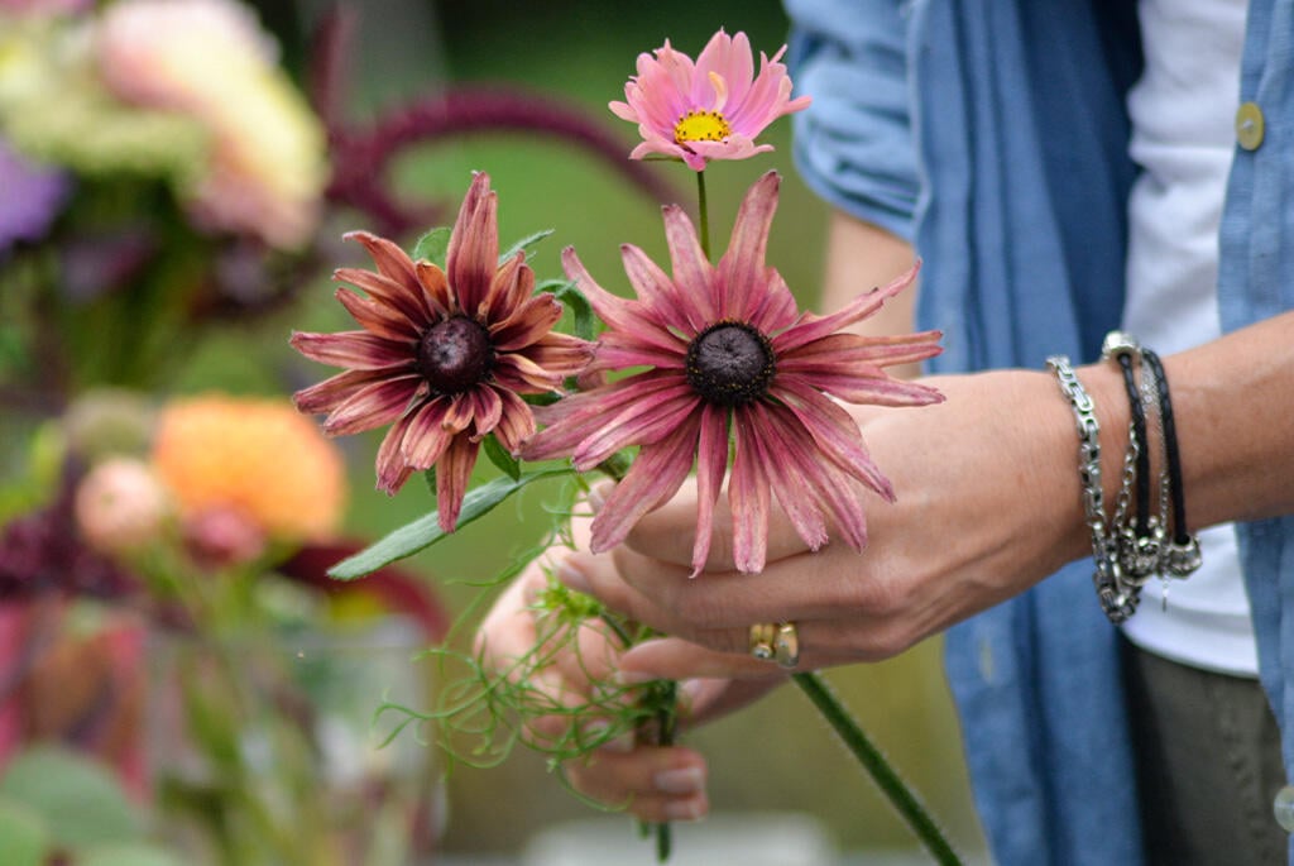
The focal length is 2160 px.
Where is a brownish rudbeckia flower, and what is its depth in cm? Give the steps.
Position in the image: (441, 354)
Opposite edges: (379, 488), (495, 196)
Size in the image = √((495 − 379)² + (488 − 196)²) = 314 px
Real size ≈ 7.0 cm
Distance = focal length × real size / size in the image = 2160 × 7.0 / 314 = 48.2 cm
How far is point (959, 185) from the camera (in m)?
0.736
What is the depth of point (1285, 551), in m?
0.629
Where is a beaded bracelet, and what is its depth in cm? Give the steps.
Position in the image: (1093, 497)
Opposite edges: (1063, 355), (1120, 621)
Size in the image = √((1120 − 1063)² + (621 − 355)²) = 272 px
Real size ≈ 7.2 cm
Distance = focal length × real size / size in the image = 2160 × 7.2 / 272 = 57.2 cm
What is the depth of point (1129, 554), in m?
0.585
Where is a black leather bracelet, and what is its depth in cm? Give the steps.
Position in the image: (1173, 458)
Opposite edges: (1149, 349), (1185, 575)
Size in the image = √((1185 − 1149)² + (575 − 349)²) = 229 px
Real size ≈ 6.2 cm
Distance = focal length × real size / size in the image = 2160 × 6.2 / 229 = 58.5 cm
